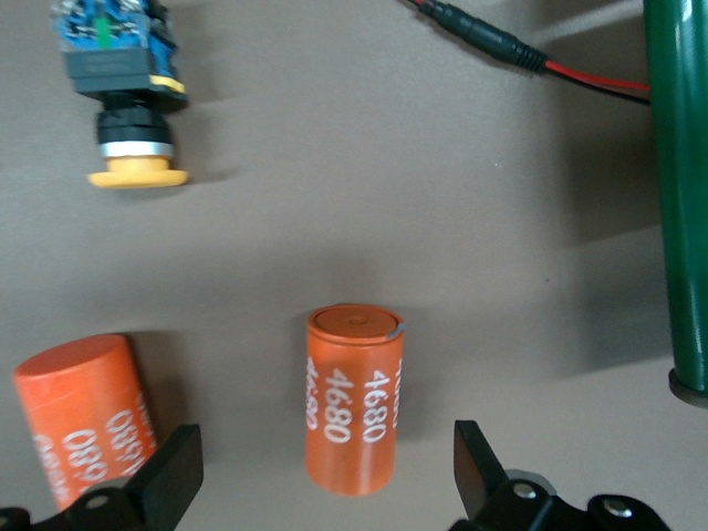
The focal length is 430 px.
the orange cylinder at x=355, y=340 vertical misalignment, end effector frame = up by 3.2 cm
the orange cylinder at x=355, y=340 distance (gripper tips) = 3.7 cm
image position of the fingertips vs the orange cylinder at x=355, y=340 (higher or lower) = lower
